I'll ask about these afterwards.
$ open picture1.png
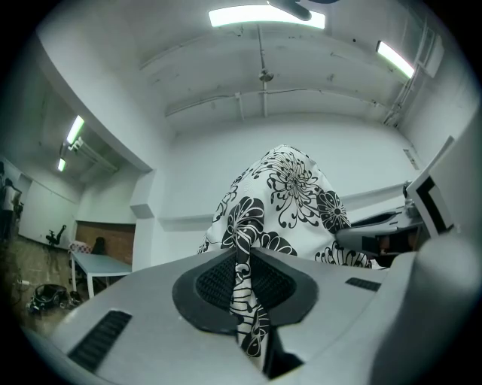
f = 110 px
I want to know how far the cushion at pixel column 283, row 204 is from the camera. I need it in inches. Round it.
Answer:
~5 inches
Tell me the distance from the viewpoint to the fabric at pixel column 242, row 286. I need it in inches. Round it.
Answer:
~3 inches
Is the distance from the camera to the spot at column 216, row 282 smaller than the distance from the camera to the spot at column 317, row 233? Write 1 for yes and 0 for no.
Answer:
1
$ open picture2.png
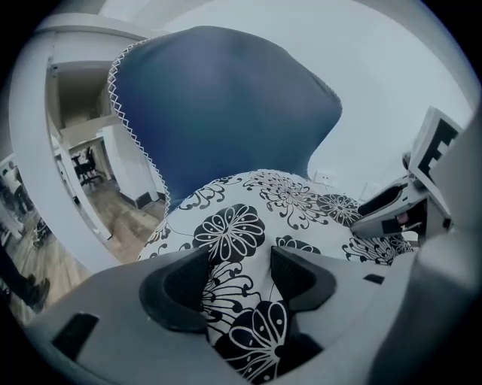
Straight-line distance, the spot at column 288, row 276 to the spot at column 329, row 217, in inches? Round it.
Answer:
~4 inches
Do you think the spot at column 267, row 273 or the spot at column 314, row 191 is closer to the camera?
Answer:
The spot at column 267, row 273
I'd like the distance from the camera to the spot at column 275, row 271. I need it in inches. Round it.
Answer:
~3 inches
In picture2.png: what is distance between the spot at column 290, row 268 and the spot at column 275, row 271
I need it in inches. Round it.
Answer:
~1 inch
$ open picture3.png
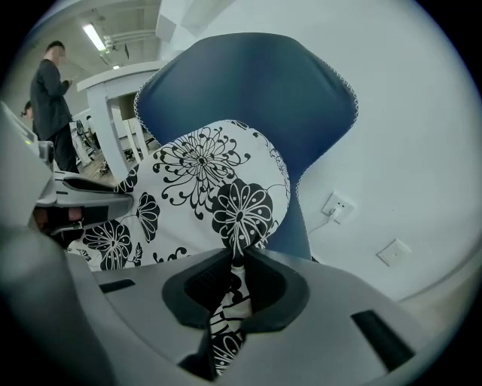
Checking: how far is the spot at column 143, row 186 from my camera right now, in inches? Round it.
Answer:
~5 inches
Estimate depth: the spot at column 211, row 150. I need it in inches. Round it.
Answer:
~6 inches
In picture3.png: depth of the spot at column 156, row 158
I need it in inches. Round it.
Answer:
~5 inches
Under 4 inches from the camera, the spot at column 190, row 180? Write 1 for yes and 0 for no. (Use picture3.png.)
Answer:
0
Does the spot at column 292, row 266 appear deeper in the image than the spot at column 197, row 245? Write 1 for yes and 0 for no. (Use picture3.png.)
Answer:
0
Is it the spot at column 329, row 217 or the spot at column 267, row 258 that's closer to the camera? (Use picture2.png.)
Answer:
The spot at column 267, row 258
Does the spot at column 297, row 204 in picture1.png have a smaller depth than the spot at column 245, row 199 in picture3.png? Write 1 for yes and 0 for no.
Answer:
0
